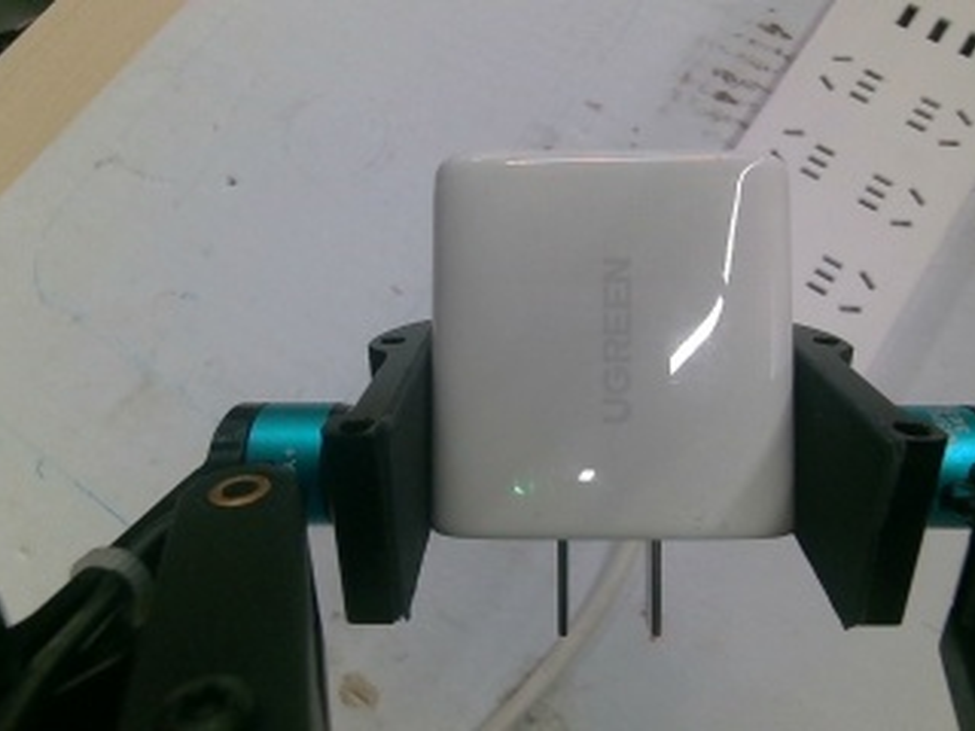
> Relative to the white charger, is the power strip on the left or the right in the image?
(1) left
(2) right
(2) right
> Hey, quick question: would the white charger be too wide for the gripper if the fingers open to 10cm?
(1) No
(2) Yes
(1) No
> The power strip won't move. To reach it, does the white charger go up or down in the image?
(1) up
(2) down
(1) up
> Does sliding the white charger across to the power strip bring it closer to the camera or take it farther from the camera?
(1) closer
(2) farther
(2) farther
